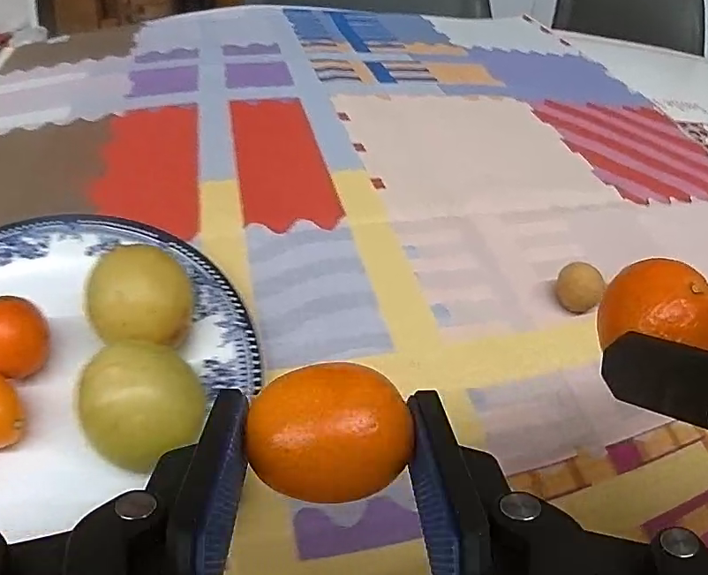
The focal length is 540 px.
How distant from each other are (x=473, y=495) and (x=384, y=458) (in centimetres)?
2.1

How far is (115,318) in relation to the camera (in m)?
0.20

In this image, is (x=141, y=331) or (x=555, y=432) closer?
(x=141, y=331)

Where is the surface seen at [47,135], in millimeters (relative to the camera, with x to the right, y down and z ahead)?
(-243, -120, 370)

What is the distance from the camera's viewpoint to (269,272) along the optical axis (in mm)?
282

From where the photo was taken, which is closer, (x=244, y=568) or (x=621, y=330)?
(x=621, y=330)

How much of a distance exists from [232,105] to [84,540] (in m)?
0.41

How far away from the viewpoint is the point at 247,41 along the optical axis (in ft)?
1.77

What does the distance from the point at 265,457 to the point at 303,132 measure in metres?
0.33

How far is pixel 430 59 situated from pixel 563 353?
0.40 metres

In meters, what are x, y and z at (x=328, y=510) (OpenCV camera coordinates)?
(-0.009, 0.084, 0.192)

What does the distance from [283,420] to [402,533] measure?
115mm

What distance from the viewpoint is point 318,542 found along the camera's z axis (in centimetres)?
18.2

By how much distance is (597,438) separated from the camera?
224 mm

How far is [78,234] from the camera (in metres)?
0.27

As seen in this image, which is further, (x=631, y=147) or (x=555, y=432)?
(x=631, y=147)

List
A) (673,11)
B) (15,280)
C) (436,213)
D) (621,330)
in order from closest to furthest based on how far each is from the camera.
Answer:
(621,330), (15,280), (436,213), (673,11)

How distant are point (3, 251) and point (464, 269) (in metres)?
0.26

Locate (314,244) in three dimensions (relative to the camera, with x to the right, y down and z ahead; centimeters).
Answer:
(-2.2, -2.4, 30.2)

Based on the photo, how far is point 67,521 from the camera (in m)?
0.17

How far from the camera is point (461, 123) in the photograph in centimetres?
43.3

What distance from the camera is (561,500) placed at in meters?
0.20

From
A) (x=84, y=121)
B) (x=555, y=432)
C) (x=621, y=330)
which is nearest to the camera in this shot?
(x=621, y=330)
